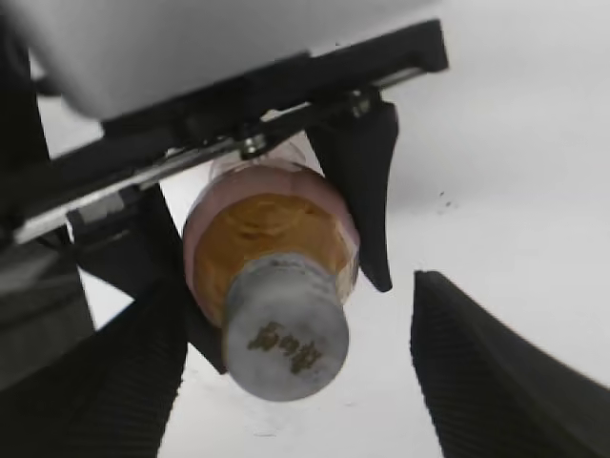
Measured point to point, the point at <111, 371> and the cap at pixel <286, 329> are 3.1cm apart.
Measured point to point, the point at <223, 129> and the point at <588, 260> are 32.4cm apart.
The distance from the point at <426, 190> to the point at <159, 323> is 25.6cm.
Measured from the camera, the point at <223, 129> is 11.5cm away.
The z-distance from the camera to the point at <426, 190> is 32.3cm.
Of the point at <588, 260> and the point at <111, 371>, the one in front from the camera's view is the point at <111, 371>.
Relative to the camera, the cap at pixel <286, 329> sits at a depth of 9.0cm.
